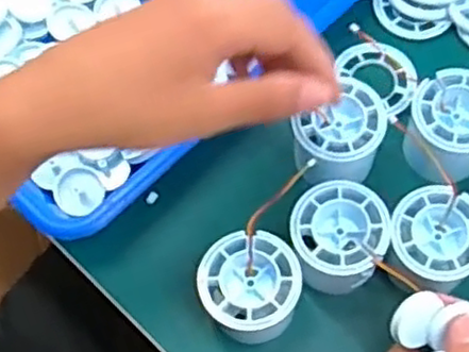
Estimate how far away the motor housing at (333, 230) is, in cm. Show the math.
Edges: (339, 180), (339, 295)
Actual size ≈ 6.8 cm
Apparent size = 295 - 180 = 115 px
Focal length ≈ 720 px
Distance from the camera = focal length × actual size / apparent size = 720 × 6.8 / 115 = 42.6 cm
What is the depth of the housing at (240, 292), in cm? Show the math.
Edges: (243, 230), (243, 344)
Actual size ≈ 6.6 cm
Apparent size = 344 - 230 = 114 px
Distance from the camera = focal length × actual size / apparent size = 720 × 6.6 / 114 = 41.7 cm
